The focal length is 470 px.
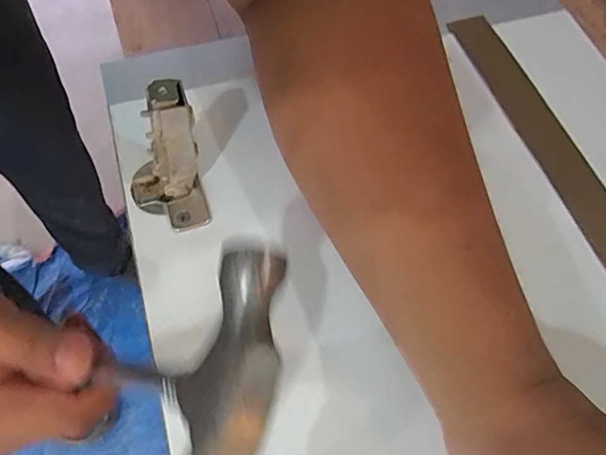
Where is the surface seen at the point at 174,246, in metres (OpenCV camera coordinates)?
(-0.067, 0.010, 0.248)

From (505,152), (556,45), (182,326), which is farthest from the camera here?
(556,45)

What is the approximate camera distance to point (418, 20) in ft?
0.789

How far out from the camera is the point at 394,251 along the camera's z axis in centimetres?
19.3

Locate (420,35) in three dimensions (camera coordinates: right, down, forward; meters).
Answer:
(0.059, -0.096, 0.238)

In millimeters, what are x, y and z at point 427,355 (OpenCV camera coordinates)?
(48, 49, 182)

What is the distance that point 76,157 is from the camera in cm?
72.1

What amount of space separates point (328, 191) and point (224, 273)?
0.073 m

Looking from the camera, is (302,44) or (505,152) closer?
(302,44)

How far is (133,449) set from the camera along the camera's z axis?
2.924 ft

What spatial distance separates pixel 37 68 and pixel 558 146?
1.851 feet

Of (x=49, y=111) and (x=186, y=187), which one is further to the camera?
(x=49, y=111)

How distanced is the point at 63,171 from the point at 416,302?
26.45 inches

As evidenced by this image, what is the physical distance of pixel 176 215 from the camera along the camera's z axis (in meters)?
0.253

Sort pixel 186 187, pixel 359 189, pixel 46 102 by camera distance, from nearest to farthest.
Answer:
pixel 359 189
pixel 186 187
pixel 46 102

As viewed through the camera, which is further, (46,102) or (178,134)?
(46,102)

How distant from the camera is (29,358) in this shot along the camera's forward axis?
0.215 meters

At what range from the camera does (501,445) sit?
0.155 m

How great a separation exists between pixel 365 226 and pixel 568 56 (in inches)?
9.01

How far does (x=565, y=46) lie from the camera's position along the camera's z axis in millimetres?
327

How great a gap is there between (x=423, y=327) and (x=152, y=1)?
32.0 centimetres

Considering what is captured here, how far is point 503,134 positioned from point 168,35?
0.240m

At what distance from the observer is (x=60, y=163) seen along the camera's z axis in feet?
2.263
